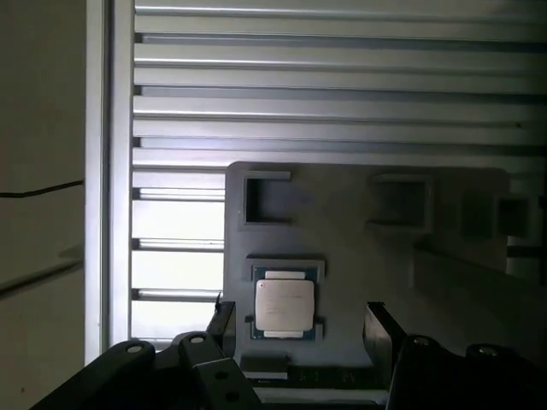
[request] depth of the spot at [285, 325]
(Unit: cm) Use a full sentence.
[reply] Relative to the camera, the spot at [285, 325] sits at a depth of 24.3 centimeters.
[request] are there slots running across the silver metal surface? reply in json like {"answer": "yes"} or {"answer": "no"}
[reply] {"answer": "yes"}
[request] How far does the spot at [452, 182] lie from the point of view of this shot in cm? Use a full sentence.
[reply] The estimated depth of the spot at [452, 182] from the camera is 25.5 centimeters.
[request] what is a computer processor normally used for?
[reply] it's used to run instructions and do the calculations in a computer.
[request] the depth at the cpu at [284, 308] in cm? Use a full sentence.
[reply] The distance from the camera to the cpu at [284, 308] is 24.2 centimeters.
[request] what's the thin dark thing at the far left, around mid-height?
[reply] it looks like a thin black cable or wire.
